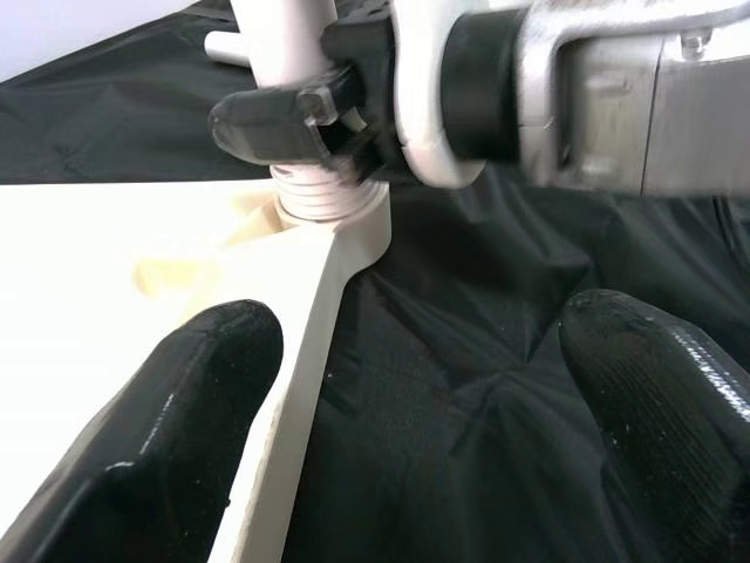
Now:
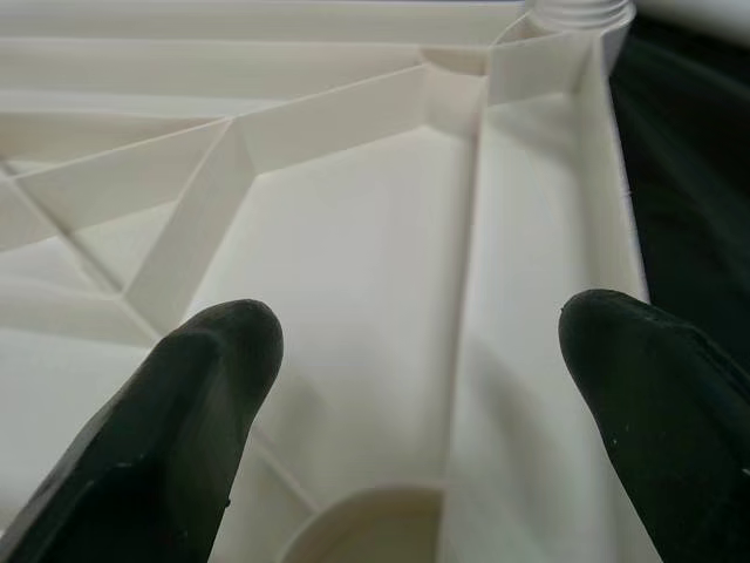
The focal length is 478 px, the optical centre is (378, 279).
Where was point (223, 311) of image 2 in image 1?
on the gripper
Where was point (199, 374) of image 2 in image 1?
on the gripper
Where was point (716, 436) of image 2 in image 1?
on the gripper
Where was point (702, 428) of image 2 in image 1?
on the gripper
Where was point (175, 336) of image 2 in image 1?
on the gripper
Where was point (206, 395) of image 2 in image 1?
on the gripper
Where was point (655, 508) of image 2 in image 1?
on the gripper
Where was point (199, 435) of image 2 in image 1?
on the gripper
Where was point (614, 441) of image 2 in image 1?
on the gripper
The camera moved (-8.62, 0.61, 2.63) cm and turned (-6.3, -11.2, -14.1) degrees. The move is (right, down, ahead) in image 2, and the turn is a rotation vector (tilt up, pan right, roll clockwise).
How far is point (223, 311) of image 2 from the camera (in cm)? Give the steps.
In image 1: it moves with the camera, so can't triangulate
Estimated depth ≈ 8.9 cm
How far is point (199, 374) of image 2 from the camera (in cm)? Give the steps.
In image 1: it moves with the camera, so can't triangulate
Estimated depth ≈ 6.7 cm
